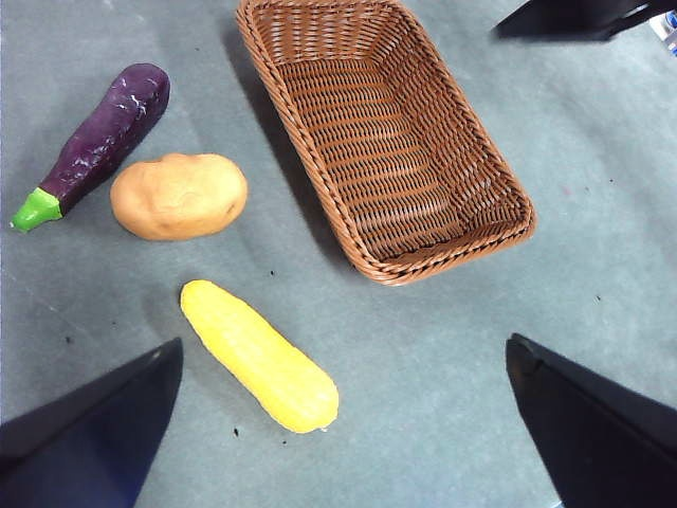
<question>I'm curious how wide the potato is. (Unit: centimeters)</question>
<answer>~6.1cm</answer>
<question>In this picture, how far from the camera is the bumpy yellow vegetable (centimeters)?</question>
<answer>~31.5cm</answer>
<question>What's the distance from my viewpoint to the potato (centimeters)?</question>
<answer>~33.0cm</answer>
